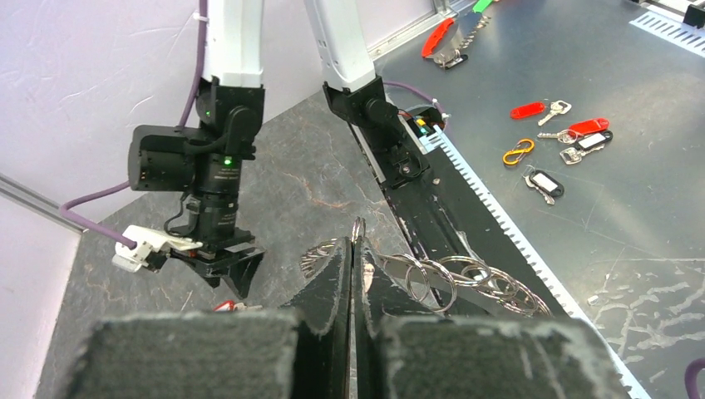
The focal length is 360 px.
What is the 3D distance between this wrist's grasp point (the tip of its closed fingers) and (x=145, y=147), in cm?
31.3

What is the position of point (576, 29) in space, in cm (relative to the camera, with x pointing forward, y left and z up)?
(60.1, -36.9, 28.9)

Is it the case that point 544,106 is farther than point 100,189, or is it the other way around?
point 100,189

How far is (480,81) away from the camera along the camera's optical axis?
620mm

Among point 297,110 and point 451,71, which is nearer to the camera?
point 451,71

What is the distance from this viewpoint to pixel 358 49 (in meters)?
0.47

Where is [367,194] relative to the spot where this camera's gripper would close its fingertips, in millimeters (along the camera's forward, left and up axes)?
(432, -16, 28)

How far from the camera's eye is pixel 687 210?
1.264ft

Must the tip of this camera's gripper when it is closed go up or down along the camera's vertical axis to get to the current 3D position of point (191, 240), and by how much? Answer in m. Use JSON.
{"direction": "down", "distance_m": 0.028}

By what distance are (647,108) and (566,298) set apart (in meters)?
0.29

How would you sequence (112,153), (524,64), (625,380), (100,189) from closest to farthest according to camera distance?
(625,380) < (524,64) < (112,153) < (100,189)

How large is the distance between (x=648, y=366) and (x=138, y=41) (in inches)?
35.02

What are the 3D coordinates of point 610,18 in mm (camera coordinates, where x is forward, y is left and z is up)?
(584, -415, 299)

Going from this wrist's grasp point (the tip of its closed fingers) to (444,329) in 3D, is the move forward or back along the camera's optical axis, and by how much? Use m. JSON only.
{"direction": "back", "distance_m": 0.117}

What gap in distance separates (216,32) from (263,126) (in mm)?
460

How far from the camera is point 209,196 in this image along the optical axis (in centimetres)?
41.6

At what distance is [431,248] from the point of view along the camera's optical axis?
482 millimetres

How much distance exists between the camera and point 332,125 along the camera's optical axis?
0.72m

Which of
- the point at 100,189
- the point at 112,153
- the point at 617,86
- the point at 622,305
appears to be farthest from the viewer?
the point at 100,189

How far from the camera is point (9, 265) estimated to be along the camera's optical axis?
72.1 cm

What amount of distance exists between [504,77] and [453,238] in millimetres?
312

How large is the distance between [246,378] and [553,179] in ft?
1.66

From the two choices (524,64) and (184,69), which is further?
(184,69)

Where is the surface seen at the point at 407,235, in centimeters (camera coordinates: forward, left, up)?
(50.8, -7.0, -4.9)

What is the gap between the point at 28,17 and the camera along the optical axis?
1.984 ft

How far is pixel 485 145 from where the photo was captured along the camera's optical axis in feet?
1.77

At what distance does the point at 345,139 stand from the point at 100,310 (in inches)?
22.52
